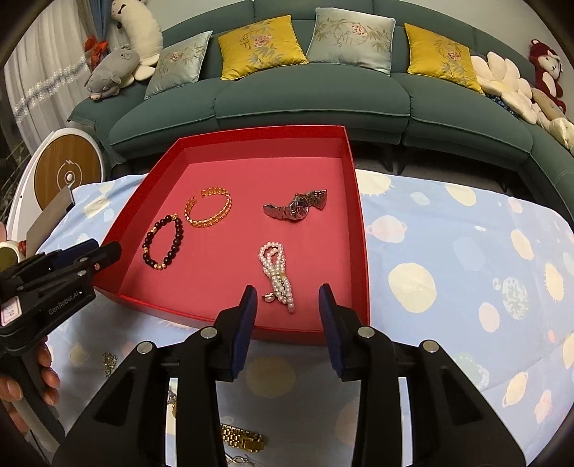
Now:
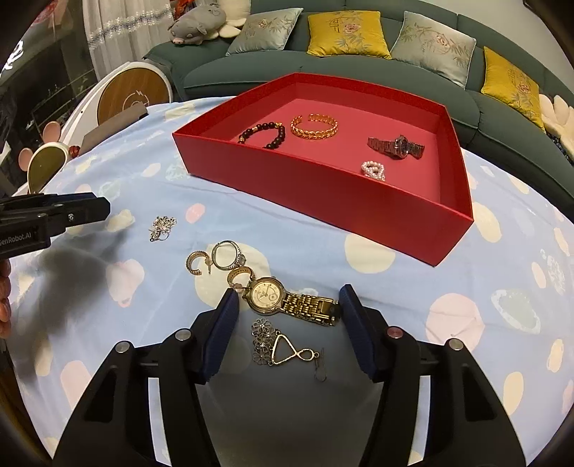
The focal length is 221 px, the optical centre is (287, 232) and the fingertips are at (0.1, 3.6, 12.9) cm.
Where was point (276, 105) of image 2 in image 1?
[171, 183]
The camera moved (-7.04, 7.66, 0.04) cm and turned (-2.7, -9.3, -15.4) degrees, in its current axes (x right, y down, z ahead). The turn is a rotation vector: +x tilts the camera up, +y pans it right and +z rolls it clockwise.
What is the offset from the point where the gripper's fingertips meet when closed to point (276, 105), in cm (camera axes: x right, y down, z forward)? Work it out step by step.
Same point in image 1: (171, 183)
Lens distortion: too large to triangulate
Depth ~ 28.3 cm
Right of the camera ~ -1.6 cm
Down from the camera ~ -18.4 cm
Offset = (right, down, depth) - fingertips = (-1.6, -18.4, 28.3) - (0.1, 3.6, 12.9) = (-1.7, -22.0, 15.4) cm
Between the fingers? no
